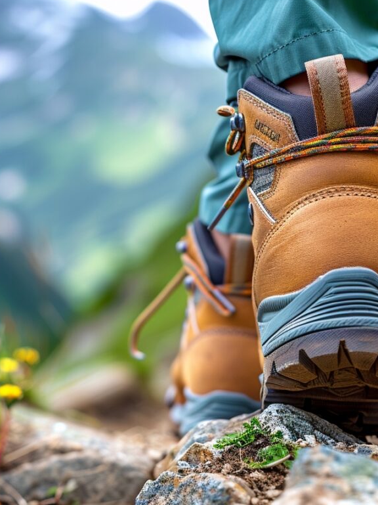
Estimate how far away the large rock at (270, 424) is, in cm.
44.3
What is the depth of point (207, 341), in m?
0.565
